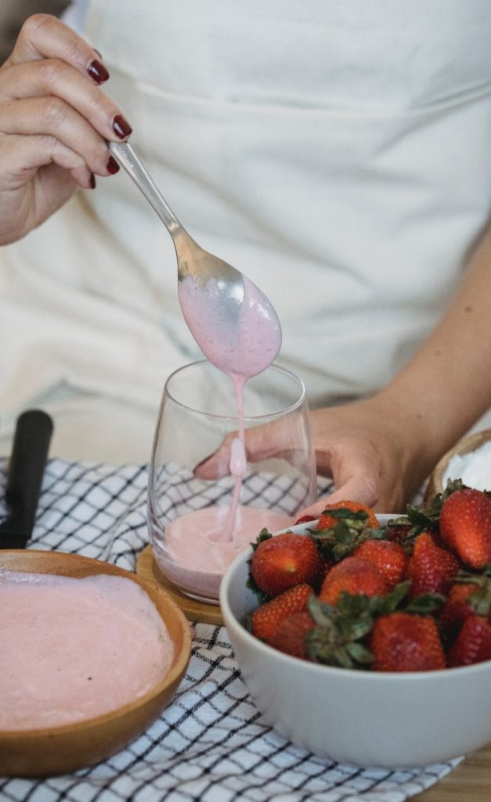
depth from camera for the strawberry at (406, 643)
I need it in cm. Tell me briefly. In this image, the depth of the strawberry at (406, 643) is roughly 64.5 cm.
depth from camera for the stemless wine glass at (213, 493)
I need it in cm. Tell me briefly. In this image, the depth of the stemless wine glass at (213, 493) is roughly 83.9 cm.
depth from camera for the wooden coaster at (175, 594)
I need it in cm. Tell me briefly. In this image, the depth of the wooden coaster at (175, 594) is roughly 81.3 cm.
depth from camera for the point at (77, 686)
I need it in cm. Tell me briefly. In this image, the depth of the point at (77, 686) is roughly 69.6 cm.
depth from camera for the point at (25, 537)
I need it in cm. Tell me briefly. In this image, the depth of the point at (25, 537) is roughly 83.2 cm.
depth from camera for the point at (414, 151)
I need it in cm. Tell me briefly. In this image, the depth of the point at (414, 151) is roughly 100.8 cm.
